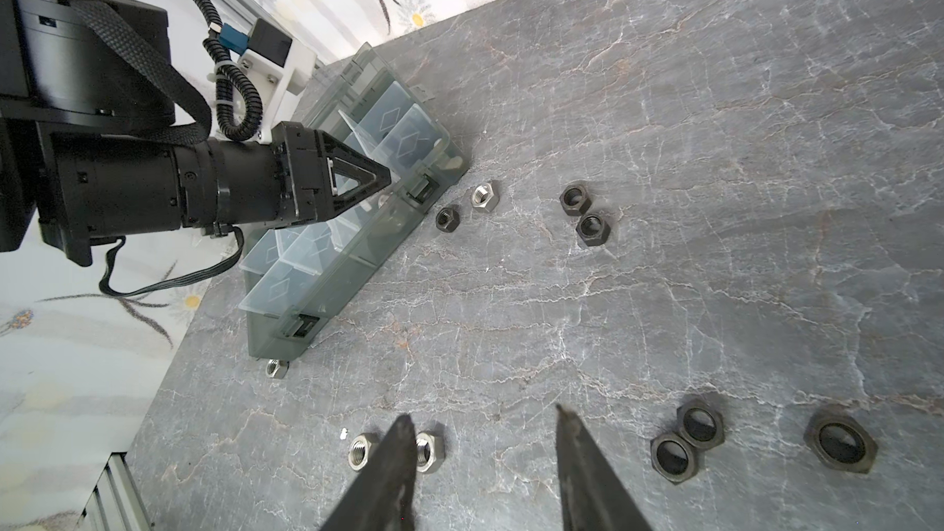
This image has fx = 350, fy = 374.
- Which way should the gripper drift, right or left, to steer clear of the hex nut at 836,437?
- left
- In a Ken Burns effect going from the black nut at 593,229 to the silver nut at 431,454, does the view drift right or left?
- left
- Is it false or true that the black nut at 593,229 lies on the side of the hex nut at 836,437 opposite the left?
- false
- A horizontal line sweeps up the photo from the bottom edge. Which of the hex nut at 836,437 or the black nut at 593,229 does it touch first?
- the hex nut
- In a NumPy image array indexed as img[row, col] with row 0 at the top, is the row index of the hex nut at 836,437 larger than that of the black nut at 593,229?
- yes
